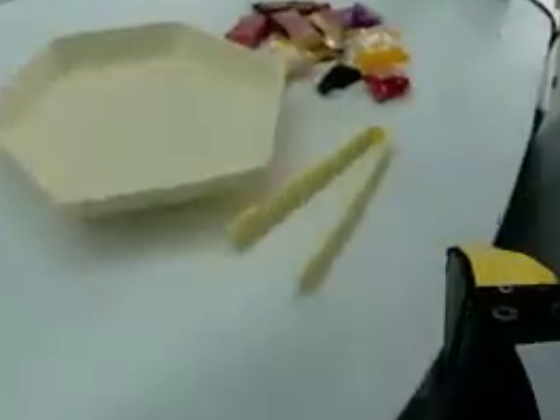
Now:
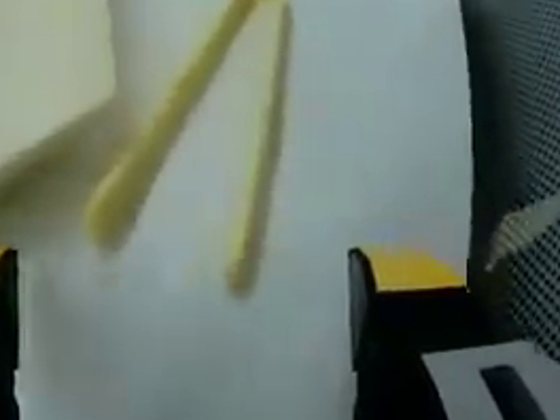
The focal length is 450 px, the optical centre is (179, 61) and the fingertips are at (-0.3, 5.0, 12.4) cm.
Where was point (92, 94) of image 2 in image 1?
[256, 163]
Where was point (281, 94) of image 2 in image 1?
[368, 196]
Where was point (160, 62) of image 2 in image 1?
[297, 163]
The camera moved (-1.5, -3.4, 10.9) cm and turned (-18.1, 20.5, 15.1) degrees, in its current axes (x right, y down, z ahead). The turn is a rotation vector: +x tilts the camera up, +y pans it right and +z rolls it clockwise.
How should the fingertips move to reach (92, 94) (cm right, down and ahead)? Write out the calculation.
In image 1: (256, 163)
Lens distortion: small
Corrected for the turn = (256, 163) rotated by (18.1, -20.5, -15.1) degrees = (99, 17)
Shift in y = 17 - 94 = -77 px
Pixels from centre = 17 - 61 = -44 px
Depth = (focal length * move down - pixels from centre * move ahead) / shift = (450 * (-3.4) - (-44) * 10.9) / (-77) = (-1530 - (-479.6)) / (-77) = -1050.4 / (-77) = 13.6 cm
Right of the camera = (x - centre x) * depth / focal length = (92 - 179) * 13.6 / 450 = -2.6 cm
Down from the camera = (y - centre y) * depth / focal length = (94 - 61) * 13.6 / 450 = 1.0 cm
From the fingertips = (right, down, depth) - fingertips = (-2.6, 1.0, 13.6) - (-0.3, 5.0, 12.4) = (-2.3, -4.0, 1.2) cm
Between the fingers? no
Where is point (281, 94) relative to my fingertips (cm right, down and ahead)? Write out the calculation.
In image 1: (368, 196)
Lens distortion: too large to triangulate
Depth: about 17.6 cm
Right of the camera = (x - centre x) * depth / focal length = (281 - 179) * 17.6 / 450 = 4.0 cm
Down from the camera = (y - centre y) * depth / focal length = (94 - 61) * 17.6 / 450 = 1.3 cm
From the fingertips = (right, down, depth) - fingertips = (4.0, 1.3, 17.6) - (-0.3, 5.0, 12.4) = (4.3, -3.7, 5.2) cm
Between the fingers? no
